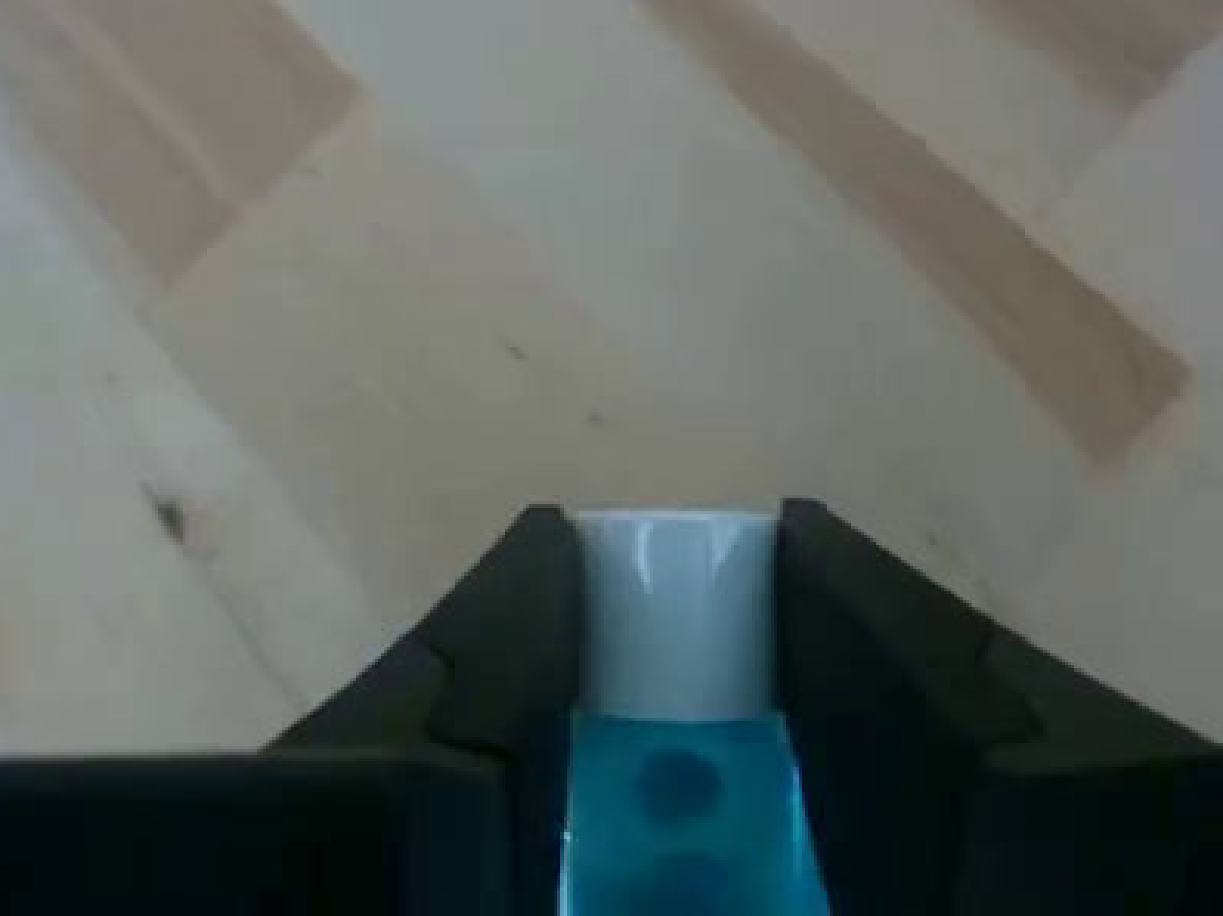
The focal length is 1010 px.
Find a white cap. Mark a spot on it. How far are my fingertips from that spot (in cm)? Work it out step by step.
Where the fingertips would meet: at (678, 543), depth ≈ 11.0 cm
White cap: at (673, 604), depth ≈ 9.4 cm
Forward = object depth − fingertip depth = 9.4 − 11.0 = -1.6 cm
Right of the fingertips ≈ -0.2 cm
Down from the fingertips ≈ 0.3 cm
Straight-line distance = √(forward² + right² + down²) = √((-1.6)² + (-0.2)² + 0.3²) = 1.6 cm
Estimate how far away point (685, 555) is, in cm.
9.5
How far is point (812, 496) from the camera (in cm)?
11.7
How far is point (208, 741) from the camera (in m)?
0.120
